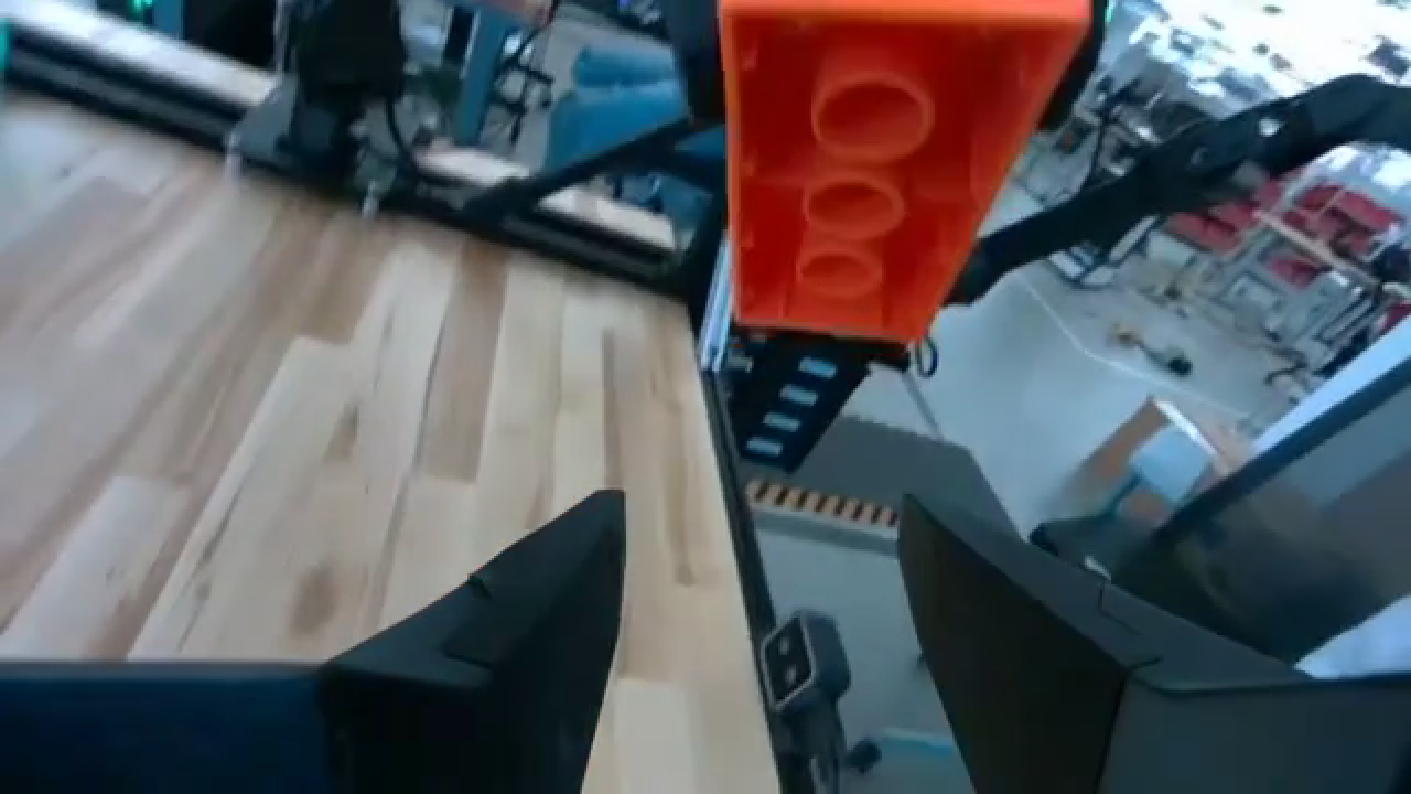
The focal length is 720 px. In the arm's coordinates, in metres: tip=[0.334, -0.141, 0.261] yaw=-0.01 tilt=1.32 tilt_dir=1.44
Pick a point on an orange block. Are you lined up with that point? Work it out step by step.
Orange block: at (854, 162)
Going straight down, the gripper lands: below the image
Offset right in the image ≈ -0.017 m
Offset up in the image ≈ 0.003 m
Image right, in the arm's axes = (cos(yaw), sin(yaw)) = (cos(-0.01), sin(-0.01)) = (1.000, -0.010)
Image up, in the arm's axes = (-sin(yaw), cos(yaw)) = (0.010, 1.000)
Move = offset right × image right + offset up × image up = -0.017 × (1.000, -0.010) + 0.003 × (0.010, 1.000) = (-0.017, 0.003) m
New position = tip + move = (0.334, -0.141) + (-0.017, 0.003) = (0.317, -0.138) m
Length of the move = √((-0.017)² + 0.003²) = 0.017 m
Lined up (within 0.02 m)? 0.017 < 0.02, so yes
